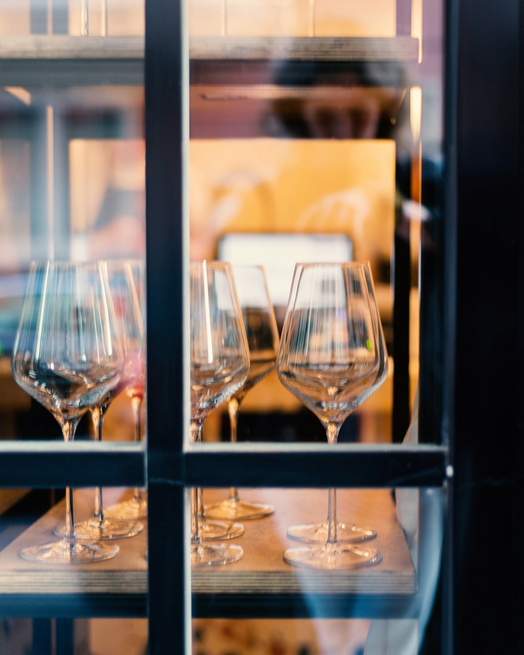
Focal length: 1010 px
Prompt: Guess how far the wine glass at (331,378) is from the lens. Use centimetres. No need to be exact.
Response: Maybe 79 cm.

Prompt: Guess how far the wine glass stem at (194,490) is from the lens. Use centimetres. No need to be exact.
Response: Maybe 77 cm.

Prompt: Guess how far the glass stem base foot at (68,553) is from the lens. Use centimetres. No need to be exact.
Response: Maybe 78 cm.

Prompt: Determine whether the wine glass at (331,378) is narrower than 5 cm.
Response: No

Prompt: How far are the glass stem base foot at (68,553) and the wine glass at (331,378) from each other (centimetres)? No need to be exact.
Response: roughly 25 cm

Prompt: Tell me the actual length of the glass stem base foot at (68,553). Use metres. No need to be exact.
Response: Roughly 0.08 m.

